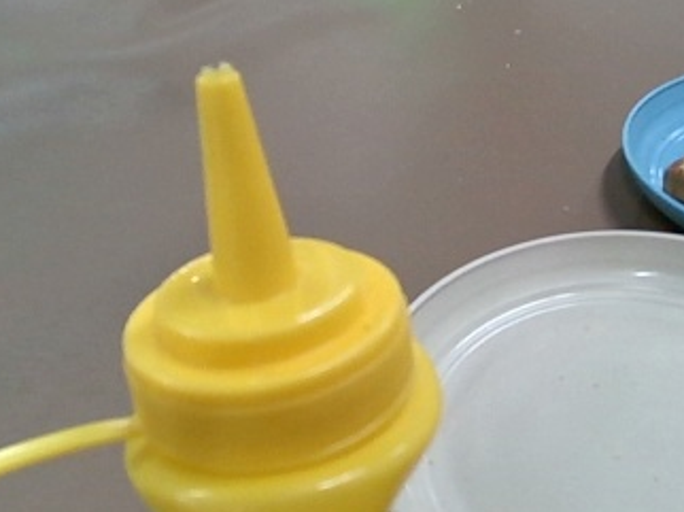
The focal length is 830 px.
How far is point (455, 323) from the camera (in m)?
0.353
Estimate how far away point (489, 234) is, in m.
0.425
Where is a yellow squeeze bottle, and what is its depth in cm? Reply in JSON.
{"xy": [281, 374], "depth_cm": 9.8}
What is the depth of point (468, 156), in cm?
49.0
